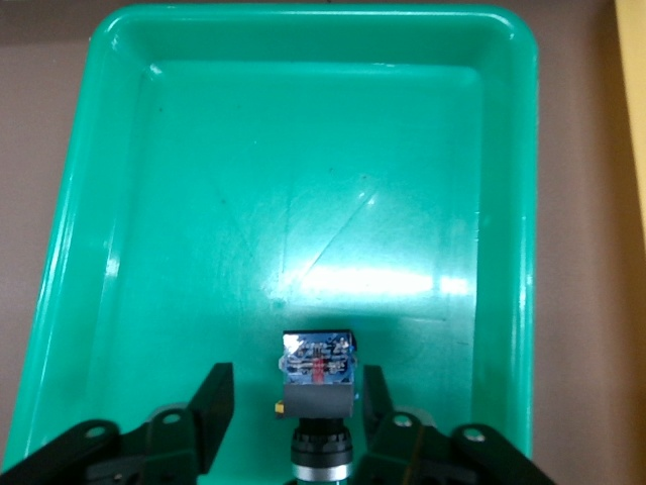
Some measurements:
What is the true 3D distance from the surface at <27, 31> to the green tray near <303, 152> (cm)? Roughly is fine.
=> 22
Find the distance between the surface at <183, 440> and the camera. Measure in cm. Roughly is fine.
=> 10
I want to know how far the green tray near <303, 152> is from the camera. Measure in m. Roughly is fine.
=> 0.23
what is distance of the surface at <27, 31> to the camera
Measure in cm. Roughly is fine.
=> 27
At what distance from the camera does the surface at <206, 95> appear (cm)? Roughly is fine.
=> 24
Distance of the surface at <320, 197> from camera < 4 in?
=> Nope.
